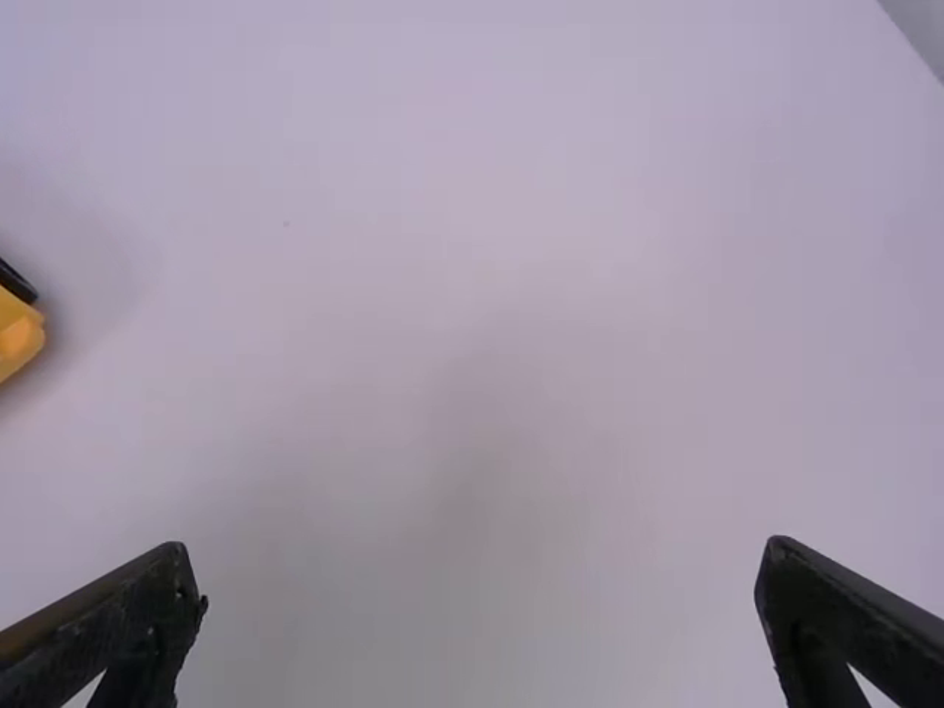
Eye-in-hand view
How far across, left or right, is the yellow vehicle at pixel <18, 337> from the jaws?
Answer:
left by 4.4 in
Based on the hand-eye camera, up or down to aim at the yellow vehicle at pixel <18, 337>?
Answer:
up
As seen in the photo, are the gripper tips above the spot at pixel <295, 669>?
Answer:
yes
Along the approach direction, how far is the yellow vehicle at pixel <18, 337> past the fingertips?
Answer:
2.2 in
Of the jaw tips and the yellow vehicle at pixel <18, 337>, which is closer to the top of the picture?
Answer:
the yellow vehicle at pixel <18, 337>
